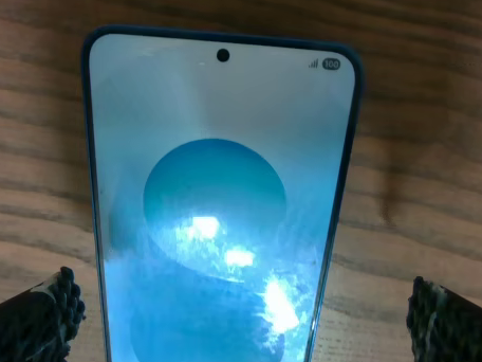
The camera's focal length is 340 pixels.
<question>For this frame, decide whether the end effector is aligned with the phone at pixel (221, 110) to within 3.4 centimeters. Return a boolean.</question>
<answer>false</answer>
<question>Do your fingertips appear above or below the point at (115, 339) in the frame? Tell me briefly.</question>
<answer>The fingertips appear above the point at (115, 339) in the frame.</answer>
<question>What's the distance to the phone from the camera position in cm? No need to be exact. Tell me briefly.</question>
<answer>9 centimeters or so.</answer>
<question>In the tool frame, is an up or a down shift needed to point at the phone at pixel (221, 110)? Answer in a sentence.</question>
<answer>It's up.</answer>
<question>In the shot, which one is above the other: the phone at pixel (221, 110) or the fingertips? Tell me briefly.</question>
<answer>The phone at pixel (221, 110) appears above the fingertips in the shot.</answer>
